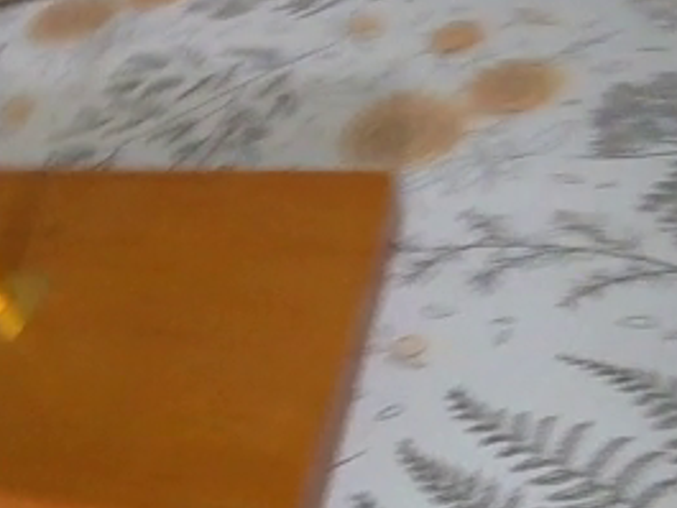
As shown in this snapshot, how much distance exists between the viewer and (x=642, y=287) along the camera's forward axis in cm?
26.7

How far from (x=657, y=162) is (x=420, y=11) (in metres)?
0.124

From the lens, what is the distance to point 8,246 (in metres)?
0.300

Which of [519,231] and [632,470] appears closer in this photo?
[632,470]

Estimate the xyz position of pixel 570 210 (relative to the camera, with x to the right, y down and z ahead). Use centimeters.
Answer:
(6.7, -1.2, 29.3)

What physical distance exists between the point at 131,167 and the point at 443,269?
124mm

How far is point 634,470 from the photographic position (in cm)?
22.8

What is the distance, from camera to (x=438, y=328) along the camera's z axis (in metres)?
0.269

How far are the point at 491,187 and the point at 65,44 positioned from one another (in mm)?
210

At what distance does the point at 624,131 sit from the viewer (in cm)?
31.4

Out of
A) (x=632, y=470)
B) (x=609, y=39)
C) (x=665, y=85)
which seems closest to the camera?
(x=632, y=470)

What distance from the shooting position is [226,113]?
36.0cm

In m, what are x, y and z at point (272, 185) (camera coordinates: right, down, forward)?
(-0.020, -0.020, 0.298)

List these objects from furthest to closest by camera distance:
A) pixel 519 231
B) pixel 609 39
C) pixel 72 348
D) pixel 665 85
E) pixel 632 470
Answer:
pixel 609 39
pixel 665 85
pixel 519 231
pixel 72 348
pixel 632 470

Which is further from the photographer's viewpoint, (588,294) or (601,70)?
(601,70)

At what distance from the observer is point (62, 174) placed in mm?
321

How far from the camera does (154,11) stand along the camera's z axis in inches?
16.78

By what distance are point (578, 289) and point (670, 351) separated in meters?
0.030

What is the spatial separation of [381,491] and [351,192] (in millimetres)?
92

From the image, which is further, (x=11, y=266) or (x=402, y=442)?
(x=11, y=266)

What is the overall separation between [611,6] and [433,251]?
13.5cm

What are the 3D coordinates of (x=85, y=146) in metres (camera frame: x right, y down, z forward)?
(-0.093, -0.039, 0.362)

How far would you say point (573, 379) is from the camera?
0.819ft
